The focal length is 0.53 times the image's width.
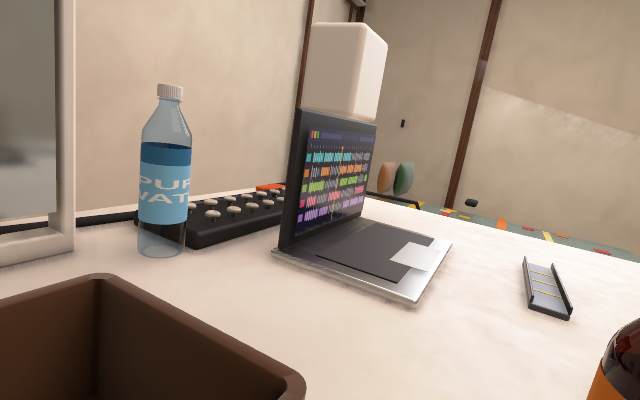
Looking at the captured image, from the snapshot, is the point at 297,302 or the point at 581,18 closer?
the point at 297,302

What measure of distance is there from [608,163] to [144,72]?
3.464 metres

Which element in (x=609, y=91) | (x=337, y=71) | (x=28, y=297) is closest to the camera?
(x=28, y=297)

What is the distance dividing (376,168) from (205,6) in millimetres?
2285

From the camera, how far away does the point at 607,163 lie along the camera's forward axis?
2845 mm

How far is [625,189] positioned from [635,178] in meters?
0.106

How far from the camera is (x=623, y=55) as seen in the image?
8.928 ft

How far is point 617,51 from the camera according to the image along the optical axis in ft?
8.973

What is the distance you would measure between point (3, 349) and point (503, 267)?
699mm

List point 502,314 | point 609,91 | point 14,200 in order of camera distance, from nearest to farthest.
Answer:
point 14,200, point 502,314, point 609,91

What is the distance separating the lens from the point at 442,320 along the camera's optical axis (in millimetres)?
423

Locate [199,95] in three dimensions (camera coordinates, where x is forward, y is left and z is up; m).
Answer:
(2.121, 0.739, 0.641)

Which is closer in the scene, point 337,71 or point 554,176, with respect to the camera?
point 337,71

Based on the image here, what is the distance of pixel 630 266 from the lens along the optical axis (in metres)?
0.796

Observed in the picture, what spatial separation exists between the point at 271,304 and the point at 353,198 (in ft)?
1.207

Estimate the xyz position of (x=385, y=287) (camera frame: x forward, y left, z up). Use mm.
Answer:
(457, -87, -116)

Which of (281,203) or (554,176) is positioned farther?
(554,176)

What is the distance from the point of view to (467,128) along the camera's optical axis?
3245 millimetres

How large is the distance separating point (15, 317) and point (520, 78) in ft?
11.973

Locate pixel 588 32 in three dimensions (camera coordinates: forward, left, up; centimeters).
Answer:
(280.5, -217.9, 136.0)

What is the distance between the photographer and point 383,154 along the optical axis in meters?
3.682

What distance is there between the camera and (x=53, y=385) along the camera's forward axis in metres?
0.214

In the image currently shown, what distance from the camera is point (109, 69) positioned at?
1631 millimetres
